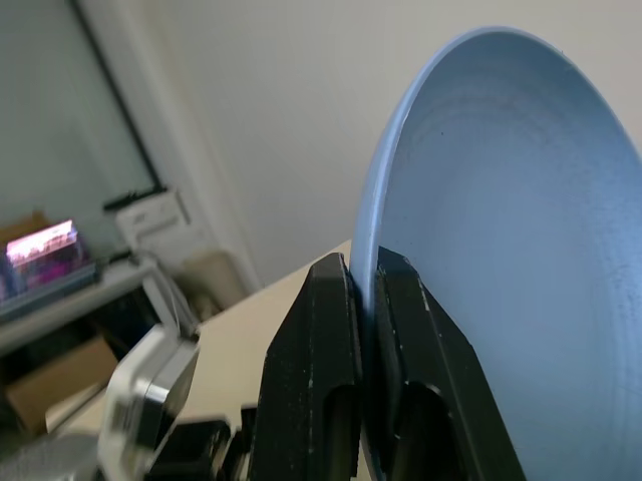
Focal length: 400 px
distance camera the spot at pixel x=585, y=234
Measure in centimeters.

17.9 centimeters

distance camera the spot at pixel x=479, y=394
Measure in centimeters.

6.1 centimeters

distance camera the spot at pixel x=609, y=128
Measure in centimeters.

17.3 centimeters

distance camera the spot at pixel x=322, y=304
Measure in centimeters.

7.0 centimeters

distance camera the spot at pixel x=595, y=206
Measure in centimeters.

18.0 centimeters

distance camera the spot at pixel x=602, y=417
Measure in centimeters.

15.8 centimeters

